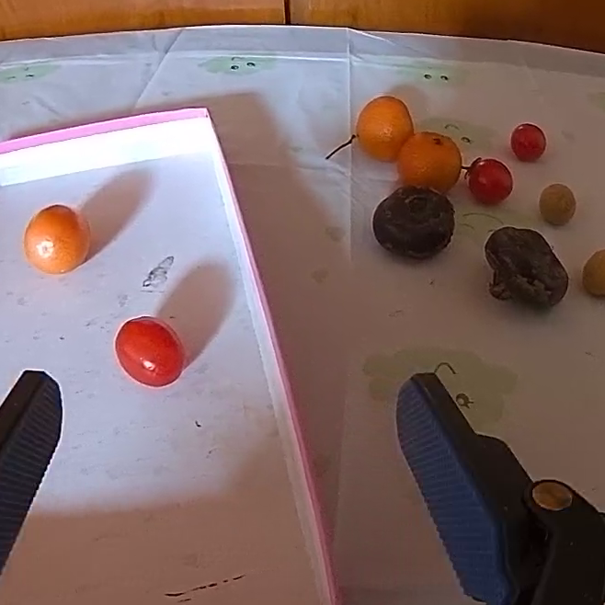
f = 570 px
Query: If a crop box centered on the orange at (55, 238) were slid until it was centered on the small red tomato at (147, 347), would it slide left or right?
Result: Right
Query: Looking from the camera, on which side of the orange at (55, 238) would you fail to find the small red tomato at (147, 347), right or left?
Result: Left
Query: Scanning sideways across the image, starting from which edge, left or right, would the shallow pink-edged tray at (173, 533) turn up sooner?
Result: Left
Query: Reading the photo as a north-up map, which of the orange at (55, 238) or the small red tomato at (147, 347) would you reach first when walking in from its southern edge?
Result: The small red tomato
